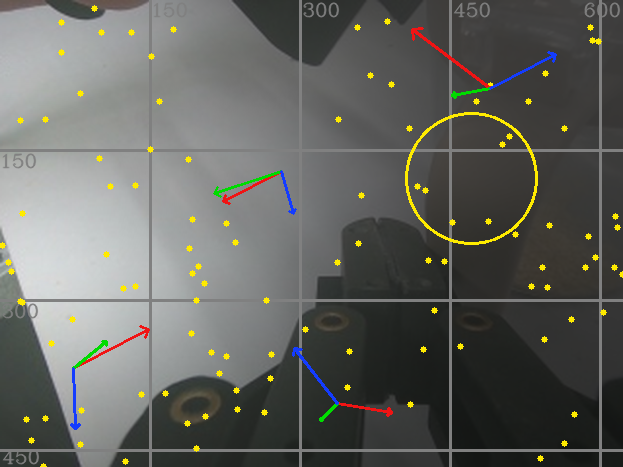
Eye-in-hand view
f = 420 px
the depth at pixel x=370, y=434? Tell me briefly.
I'd estimate 4.9 in.
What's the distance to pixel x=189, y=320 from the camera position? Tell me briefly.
Looks like 6.5 in.
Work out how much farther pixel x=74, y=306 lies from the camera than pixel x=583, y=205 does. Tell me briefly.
Looks like 1.5 in.
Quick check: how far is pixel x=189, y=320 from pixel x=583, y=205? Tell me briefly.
Around 5.9 in.
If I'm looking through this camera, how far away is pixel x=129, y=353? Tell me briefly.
6.4 in or so.
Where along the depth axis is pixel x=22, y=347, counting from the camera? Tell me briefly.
About 10.4 in from the camera.
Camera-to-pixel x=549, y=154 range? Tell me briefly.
Looks like 3.2 in.
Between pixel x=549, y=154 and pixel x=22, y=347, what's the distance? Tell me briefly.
It's about 11.7 in.
